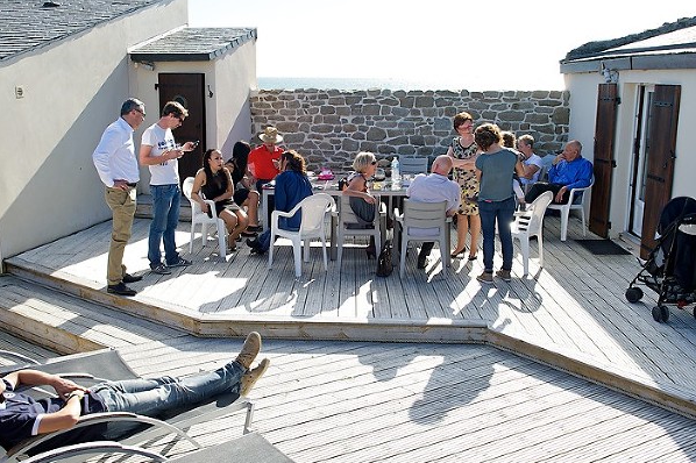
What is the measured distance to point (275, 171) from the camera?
7935 mm

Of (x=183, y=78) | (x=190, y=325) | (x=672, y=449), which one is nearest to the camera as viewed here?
(x=672, y=449)

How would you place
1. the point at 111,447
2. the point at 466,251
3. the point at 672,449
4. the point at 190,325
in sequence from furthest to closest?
1. the point at 466,251
2. the point at 190,325
3. the point at 672,449
4. the point at 111,447

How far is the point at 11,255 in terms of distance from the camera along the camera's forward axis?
737 centimetres

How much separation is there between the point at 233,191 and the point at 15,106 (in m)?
2.42

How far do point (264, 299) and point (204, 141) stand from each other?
4.65 metres

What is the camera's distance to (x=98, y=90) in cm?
906

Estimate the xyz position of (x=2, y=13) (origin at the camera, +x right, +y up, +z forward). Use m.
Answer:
(-4.38, 2.77, 8.90)

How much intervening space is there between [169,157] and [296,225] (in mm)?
1359

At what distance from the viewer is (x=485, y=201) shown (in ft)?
20.8

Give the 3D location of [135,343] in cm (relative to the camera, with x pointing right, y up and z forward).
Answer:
(-160, -84, 535)

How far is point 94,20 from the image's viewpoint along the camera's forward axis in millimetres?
9000

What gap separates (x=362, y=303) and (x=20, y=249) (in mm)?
3974

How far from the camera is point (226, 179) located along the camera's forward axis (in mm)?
7444

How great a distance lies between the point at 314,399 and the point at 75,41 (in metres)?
6.02

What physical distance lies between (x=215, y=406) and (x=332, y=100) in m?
7.91

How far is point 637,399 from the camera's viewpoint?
4505 millimetres

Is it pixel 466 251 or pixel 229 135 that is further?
pixel 229 135

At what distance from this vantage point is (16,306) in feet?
20.6

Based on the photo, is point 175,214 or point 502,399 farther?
point 175,214

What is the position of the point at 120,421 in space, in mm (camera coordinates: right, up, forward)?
(-1097, -917, 3443)

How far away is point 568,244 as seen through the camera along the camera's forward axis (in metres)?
8.30

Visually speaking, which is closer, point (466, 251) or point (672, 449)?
point (672, 449)
